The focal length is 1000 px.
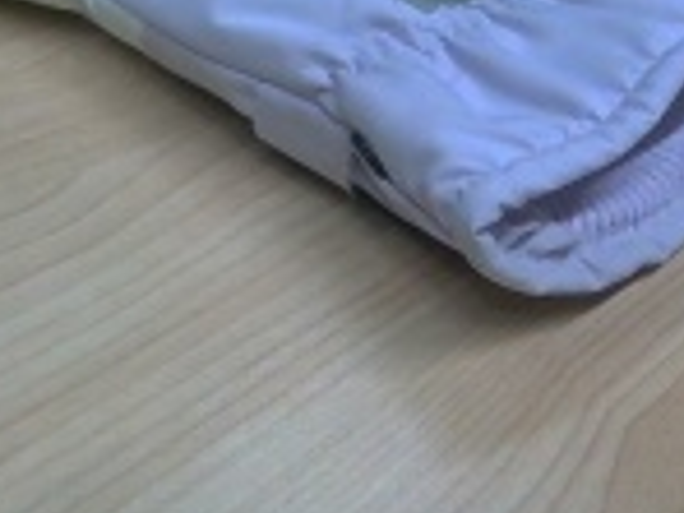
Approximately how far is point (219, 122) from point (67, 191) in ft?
0.137

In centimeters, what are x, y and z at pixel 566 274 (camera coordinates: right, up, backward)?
(4.1, -0.3, -18.2)

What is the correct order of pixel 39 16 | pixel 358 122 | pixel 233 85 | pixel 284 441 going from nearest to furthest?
pixel 284 441
pixel 358 122
pixel 233 85
pixel 39 16

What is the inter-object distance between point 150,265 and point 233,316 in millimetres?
22

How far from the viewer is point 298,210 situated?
0.686ft

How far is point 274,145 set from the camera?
21.6cm

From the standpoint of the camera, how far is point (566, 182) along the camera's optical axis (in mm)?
172

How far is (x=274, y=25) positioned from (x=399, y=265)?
0.055m

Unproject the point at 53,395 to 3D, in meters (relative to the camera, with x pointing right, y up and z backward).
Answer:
(-0.047, -0.023, -0.166)

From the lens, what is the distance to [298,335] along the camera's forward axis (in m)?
0.180

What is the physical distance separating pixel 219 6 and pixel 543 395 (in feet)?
0.340

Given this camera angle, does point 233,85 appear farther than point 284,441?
Yes

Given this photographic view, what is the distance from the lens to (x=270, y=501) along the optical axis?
0.151 metres

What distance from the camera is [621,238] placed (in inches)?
7.52

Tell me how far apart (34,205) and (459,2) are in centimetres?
10.1

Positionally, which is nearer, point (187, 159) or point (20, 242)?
point (20, 242)

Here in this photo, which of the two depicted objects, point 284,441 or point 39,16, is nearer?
point 284,441

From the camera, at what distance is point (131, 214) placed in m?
0.206

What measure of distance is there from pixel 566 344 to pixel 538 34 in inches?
2.60

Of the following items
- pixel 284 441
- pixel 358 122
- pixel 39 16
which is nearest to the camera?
pixel 284 441

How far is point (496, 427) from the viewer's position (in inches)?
6.50

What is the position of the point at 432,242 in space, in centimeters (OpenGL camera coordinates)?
(1.8, 0.3, -20.3)

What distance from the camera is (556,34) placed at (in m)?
0.204
